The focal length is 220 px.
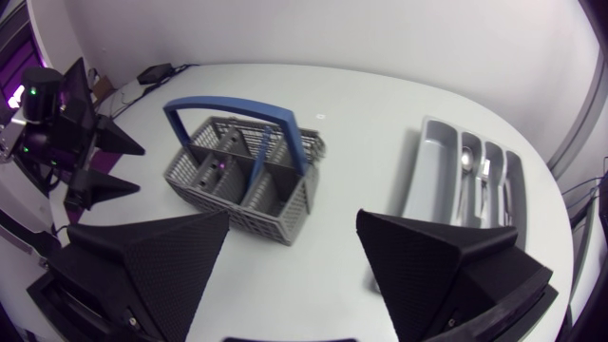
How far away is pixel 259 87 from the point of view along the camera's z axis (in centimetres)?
65.2

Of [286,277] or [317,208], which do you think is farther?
[317,208]

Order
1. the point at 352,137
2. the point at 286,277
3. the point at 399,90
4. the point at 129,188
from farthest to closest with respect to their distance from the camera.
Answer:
the point at 399,90
the point at 352,137
the point at 286,277
the point at 129,188

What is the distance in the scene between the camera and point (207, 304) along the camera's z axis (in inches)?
10.66

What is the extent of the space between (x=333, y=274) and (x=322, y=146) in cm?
19.4

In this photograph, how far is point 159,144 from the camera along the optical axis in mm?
552

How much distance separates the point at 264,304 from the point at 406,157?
379mm

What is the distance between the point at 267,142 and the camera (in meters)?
0.278

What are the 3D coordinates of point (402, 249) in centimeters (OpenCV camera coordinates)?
(4.0, 3.3, 6.8)

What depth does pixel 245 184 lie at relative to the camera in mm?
350

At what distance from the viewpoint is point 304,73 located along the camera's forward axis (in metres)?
0.673

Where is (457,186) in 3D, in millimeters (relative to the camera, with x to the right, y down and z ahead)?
(273, 45, 288)

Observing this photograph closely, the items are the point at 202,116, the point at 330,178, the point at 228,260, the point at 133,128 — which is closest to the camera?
the point at 228,260

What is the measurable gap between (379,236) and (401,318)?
0.039 metres

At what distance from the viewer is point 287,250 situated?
32.4cm

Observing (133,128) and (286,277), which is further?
(133,128)

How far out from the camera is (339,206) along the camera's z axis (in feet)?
1.185

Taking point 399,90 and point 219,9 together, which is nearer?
point 399,90

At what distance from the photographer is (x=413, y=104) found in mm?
512

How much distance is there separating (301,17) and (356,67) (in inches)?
9.79

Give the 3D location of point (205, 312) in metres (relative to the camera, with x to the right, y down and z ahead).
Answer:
(-0.144, 0.245, 0.262)

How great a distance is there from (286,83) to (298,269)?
536 millimetres

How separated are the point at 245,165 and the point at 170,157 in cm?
32.0
